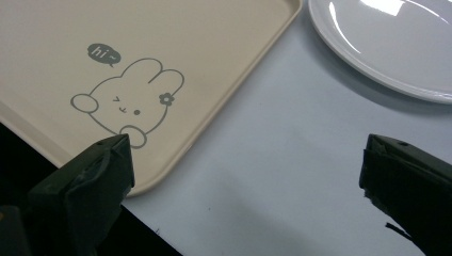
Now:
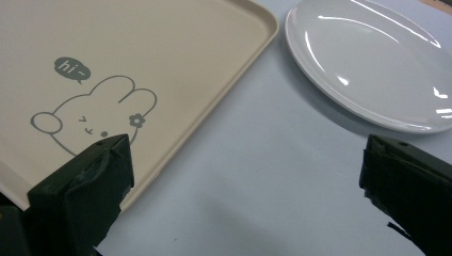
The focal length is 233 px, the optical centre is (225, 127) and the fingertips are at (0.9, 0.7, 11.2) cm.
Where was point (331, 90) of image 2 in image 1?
[361, 64]
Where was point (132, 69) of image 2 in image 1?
[159, 52]
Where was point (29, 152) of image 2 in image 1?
[71, 129]
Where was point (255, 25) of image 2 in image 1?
[277, 4]
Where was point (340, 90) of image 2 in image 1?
[371, 65]
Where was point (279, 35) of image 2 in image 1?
[303, 12]
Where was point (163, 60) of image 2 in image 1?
[188, 42]
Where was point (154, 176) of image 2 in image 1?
[178, 158]
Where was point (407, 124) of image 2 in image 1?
[446, 94]
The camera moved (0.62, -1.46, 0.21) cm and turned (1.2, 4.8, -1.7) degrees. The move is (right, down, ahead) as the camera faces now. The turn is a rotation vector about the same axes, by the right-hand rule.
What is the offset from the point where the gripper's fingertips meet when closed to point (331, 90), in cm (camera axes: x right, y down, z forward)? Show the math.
In image 1: (361, 64)
Lens distortion: small
Without the rotation = (361, 64) rotated by (-1.2, -4.8, 1.7) degrees = (337, 75)
Shift in y = 75 - 90 = -15 px
Pixels from centre = 75 - 127 = -52 px
Depth = (focal length * move down - pixels from centre * move ahead) / shift = (233 * (-1.46) - (-52) * 0.21) / (-15) = (-340.18 - (-10.92)) / (-15) = -329.26 / (-15) = 22.0 cm
Right of the camera = (x - centre x) * depth / focal length = (331 - 225) * 22.0 / 233 = 10.0 cm
Down from the camera = (y - centre y) * depth / focal length = (90 - 127) * 22.0 / 233 = -3.5 cm
From the fingertips = (right, down, depth) - fingertips = (10.0, -3.5, 22.0) - (0.9, 0.7, 11.2) = (9.1, -4.2, 10.8) cm
Would the fingertips close on that exact spot? no
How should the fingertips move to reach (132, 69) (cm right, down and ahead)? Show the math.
In image 1: (159, 52)
Lens distortion: small
Without the rotation = (159, 52) rotated by (-1.2, -4.8, 1.7) degrees = (140, 53)
Shift in y = 53 - 69 = -16 px
Pixels from centre = 53 - 127 = -74 px
Depth = (focal length * move down - pixels from centre * move ahead) / shift = (233 * (-1.46) - (-74) * 0.21) / (-16) = (-340.18 - (-15.54)) / (-16) = -324.64 / (-16) = 20.3 cm
Right of the camera = (x - centre x) * depth / focal length = (132 - 225) * 20.3 / 233 = -8.1 cm
Down from the camera = (y - centre y) * depth / focal length = (69 - 127) * 20.3 / 233 = -5.1 cm
From the fingertips = (right, down, depth) - fingertips = (-8.1, -5.1, 20.3) - (0.9, 0.7, 11.2) = (-9.0, -5.8, 9.1) cm
Would the fingertips close on that exact spot? no
